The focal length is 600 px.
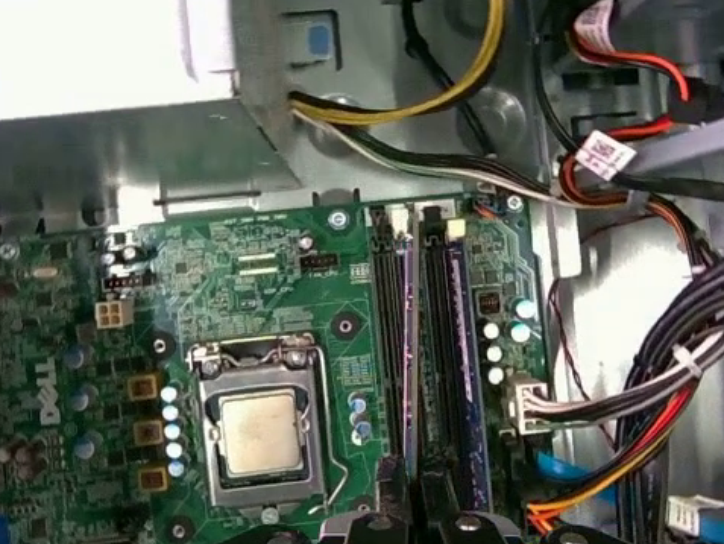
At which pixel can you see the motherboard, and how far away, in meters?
(240, 271), 0.246 meters

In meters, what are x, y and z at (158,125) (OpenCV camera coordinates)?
(-0.040, -0.029, 0.117)

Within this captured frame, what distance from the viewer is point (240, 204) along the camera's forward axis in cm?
24.9

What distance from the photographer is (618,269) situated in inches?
10.42

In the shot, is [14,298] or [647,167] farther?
[14,298]

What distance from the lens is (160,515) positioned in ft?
0.812

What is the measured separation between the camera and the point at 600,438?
262mm

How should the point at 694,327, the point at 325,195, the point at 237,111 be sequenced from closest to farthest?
the point at 237,111, the point at 694,327, the point at 325,195

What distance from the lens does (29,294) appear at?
0.800 feet

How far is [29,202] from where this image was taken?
0.709 feet

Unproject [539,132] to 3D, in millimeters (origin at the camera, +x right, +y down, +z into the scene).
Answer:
(77, -60, 256)

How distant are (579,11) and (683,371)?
124 millimetres

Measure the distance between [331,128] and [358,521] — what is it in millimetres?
163

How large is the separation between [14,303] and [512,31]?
0.775 ft

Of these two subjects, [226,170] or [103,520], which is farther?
[103,520]

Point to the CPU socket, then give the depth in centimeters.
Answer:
(261,433), 24.2 centimeters

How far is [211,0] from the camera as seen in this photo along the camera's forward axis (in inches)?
4.01

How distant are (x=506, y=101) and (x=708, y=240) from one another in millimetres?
99

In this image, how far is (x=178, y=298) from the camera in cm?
24.5
